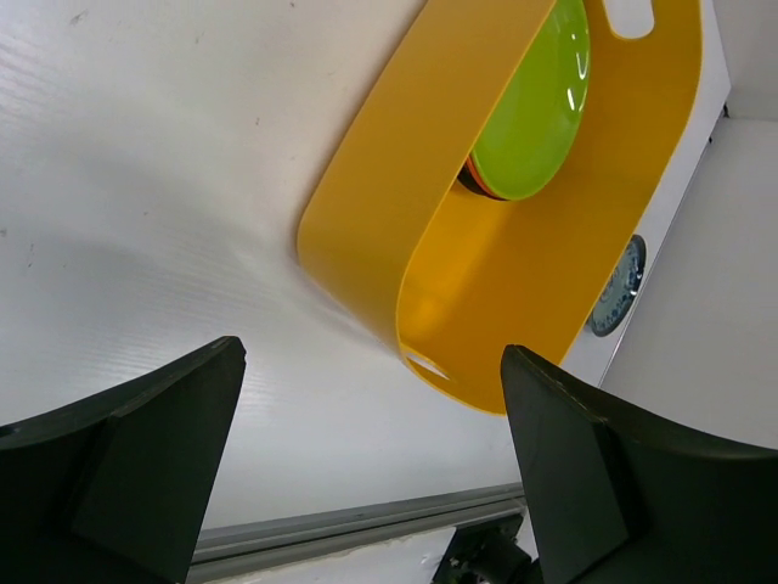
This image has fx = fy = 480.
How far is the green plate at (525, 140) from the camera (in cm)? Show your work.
Actual size ≈ 14.2 cm
Opposite edges: (495, 195), (588, 31)
Size in the image = √((588 - 495)² + (195 - 31)²) = 189 px
Depth = focal length · actual size / size in the image = 480 · 14.2 / 189 = 36.1 cm
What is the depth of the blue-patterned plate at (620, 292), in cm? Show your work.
Actual size ≈ 14.6 cm
Opposite edges: (597, 335), (645, 246)
Size in the image = √((645 - 597)² + (335 - 246)²) = 101 px
Depth = focal length · actual size / size in the image = 480 · 14.6 / 101 = 69.4 cm
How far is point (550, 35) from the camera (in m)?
0.33
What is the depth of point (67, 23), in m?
0.20
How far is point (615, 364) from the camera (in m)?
0.87
